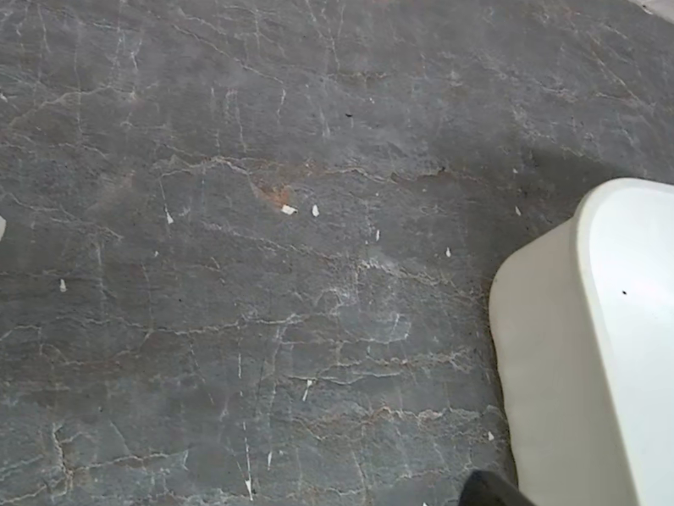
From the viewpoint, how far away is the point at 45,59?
0.742 feet

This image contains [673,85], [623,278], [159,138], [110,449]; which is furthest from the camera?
[673,85]

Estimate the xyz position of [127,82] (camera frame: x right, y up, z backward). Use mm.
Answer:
(-95, 73, -243)

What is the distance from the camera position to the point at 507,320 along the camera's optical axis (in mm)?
284

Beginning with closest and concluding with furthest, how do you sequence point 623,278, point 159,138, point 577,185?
point 159,138, point 623,278, point 577,185

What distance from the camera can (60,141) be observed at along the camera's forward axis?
0.218 meters

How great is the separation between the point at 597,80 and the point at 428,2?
127 mm

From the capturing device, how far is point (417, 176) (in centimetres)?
31.1

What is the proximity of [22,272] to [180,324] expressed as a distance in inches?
2.55

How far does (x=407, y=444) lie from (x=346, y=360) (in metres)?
0.039

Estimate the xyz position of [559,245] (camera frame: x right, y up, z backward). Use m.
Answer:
(0.083, 0.004, -0.259)

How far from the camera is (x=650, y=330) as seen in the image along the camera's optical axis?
35.3 centimetres

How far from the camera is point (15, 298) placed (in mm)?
191

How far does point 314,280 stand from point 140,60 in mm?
126

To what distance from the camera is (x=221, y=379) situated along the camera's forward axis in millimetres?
224

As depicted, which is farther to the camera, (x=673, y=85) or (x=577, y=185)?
(x=673, y=85)

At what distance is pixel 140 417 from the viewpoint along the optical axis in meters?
0.203

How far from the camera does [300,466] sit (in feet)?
0.753

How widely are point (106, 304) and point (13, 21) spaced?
0.430 ft

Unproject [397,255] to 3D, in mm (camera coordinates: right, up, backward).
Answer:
(25, 0, -288)

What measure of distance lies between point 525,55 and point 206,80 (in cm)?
22.2

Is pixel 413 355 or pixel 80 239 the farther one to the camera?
pixel 413 355
